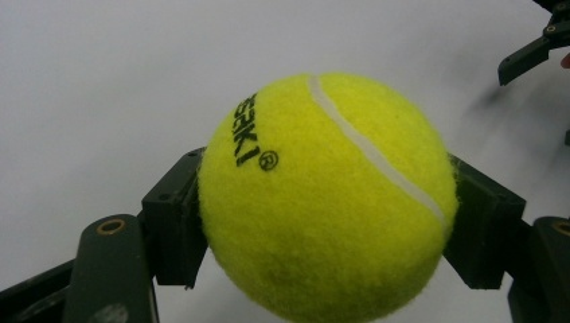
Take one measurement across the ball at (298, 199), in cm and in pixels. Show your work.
True span ≈ 4.9 cm
Endpoints: (201, 204), (455, 192)
Apparent span = √((455 − 201)² + (204 − 192)²) = 254 px
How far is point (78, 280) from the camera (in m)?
0.052
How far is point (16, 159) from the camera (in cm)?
18.3
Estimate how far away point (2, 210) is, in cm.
17.1
